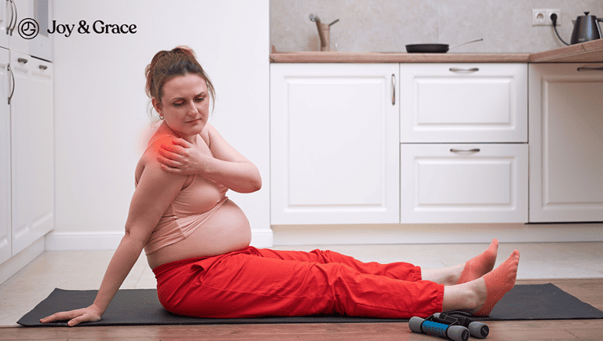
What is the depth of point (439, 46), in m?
2.861
